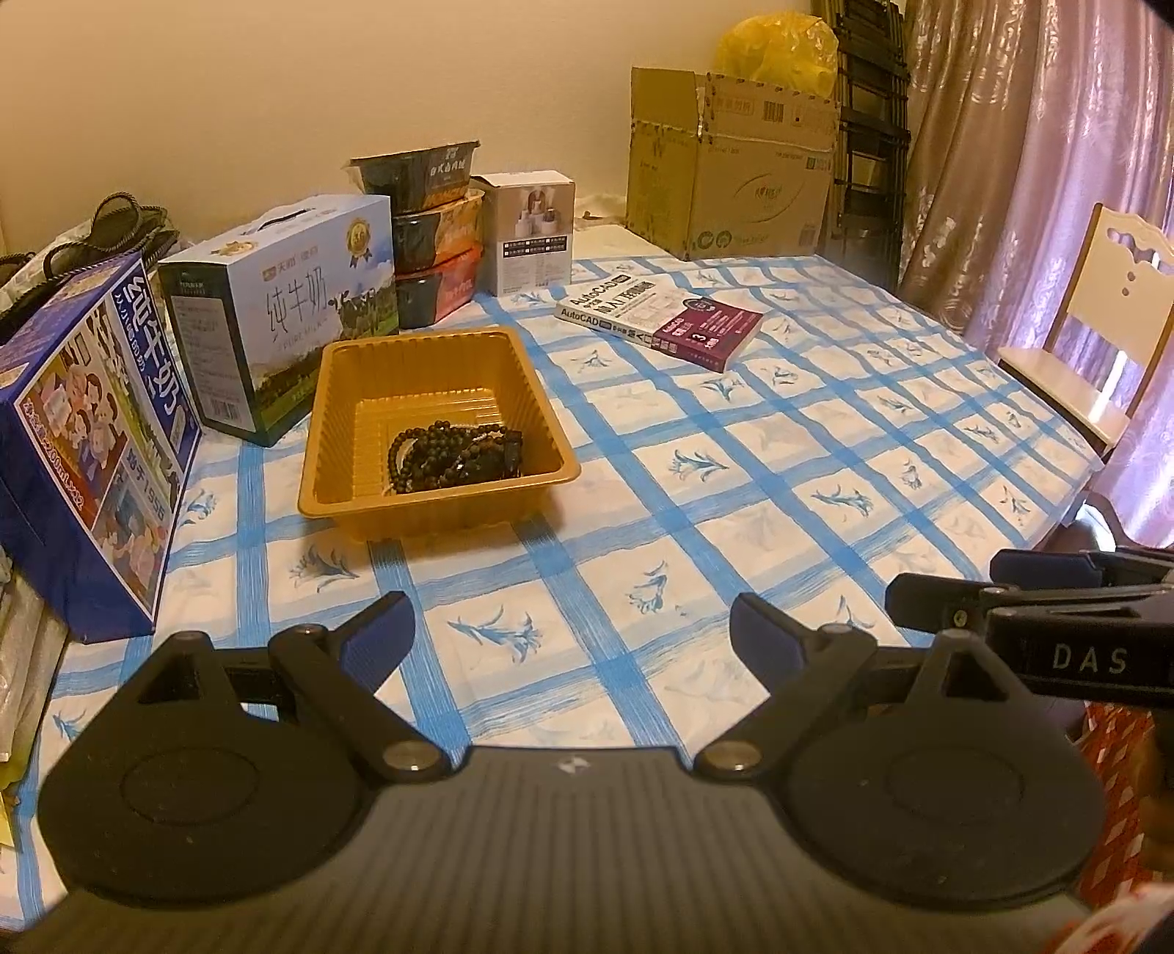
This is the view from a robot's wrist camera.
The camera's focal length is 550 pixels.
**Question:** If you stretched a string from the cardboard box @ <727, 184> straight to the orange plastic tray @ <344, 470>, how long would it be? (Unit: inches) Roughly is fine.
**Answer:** About 37in

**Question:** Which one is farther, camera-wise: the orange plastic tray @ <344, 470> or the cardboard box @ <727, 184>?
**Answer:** The cardboard box

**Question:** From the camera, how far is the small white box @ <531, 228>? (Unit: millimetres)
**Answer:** About 791mm

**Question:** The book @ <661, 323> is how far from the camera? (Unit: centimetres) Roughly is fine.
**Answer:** About 73cm

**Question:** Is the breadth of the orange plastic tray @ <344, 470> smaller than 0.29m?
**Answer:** Yes

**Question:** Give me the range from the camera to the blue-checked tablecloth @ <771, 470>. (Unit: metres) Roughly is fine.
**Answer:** About 0.52m

